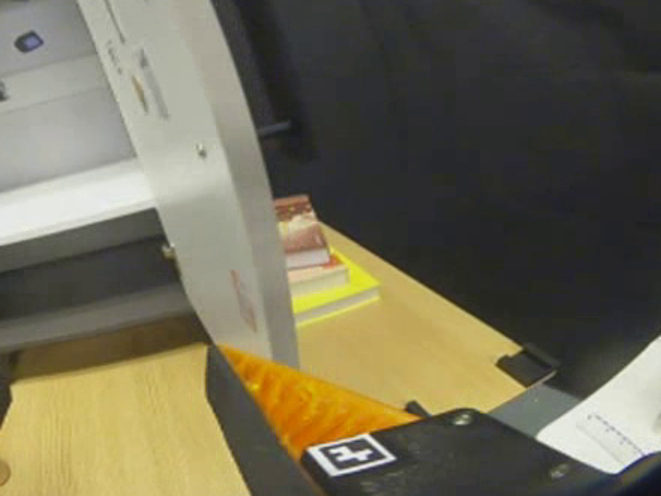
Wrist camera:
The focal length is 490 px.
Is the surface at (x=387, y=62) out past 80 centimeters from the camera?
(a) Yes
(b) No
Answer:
(a)
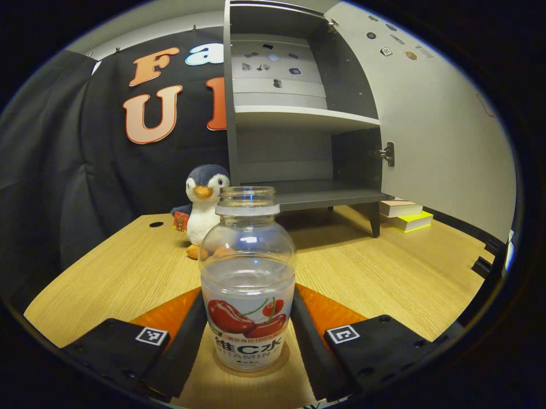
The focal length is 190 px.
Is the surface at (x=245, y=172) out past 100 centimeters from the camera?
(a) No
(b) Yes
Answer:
(a)
